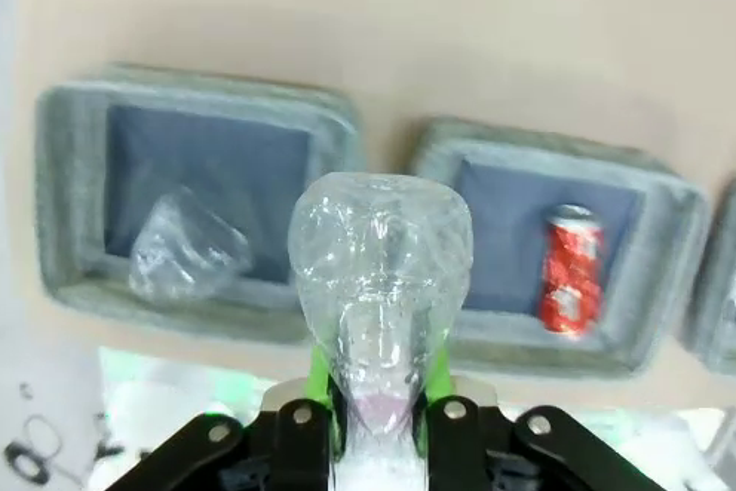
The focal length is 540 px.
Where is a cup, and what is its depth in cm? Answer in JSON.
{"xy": [189, 249], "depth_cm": 48.3}
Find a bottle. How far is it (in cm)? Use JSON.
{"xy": [380, 269], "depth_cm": 11.5}
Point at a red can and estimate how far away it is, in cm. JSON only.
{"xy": [570, 272], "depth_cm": 48.6}
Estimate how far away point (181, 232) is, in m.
0.478
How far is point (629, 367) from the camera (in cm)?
49.9
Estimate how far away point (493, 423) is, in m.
0.110
